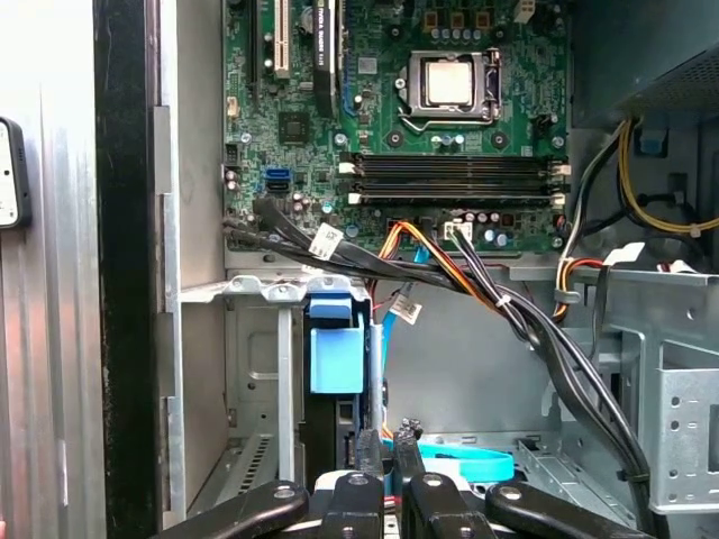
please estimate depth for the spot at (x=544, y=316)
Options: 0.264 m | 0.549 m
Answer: 0.264 m
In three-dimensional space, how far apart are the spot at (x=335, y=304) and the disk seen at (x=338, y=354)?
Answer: 0.021 m
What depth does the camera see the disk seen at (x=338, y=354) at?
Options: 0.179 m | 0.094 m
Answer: 0.179 m
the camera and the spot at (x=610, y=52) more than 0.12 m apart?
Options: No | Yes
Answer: Yes
